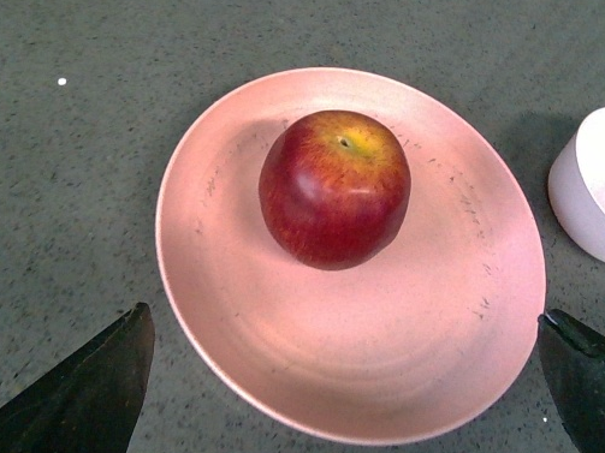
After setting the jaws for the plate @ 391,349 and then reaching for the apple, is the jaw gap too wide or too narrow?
too wide
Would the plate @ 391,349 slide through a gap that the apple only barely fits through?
no
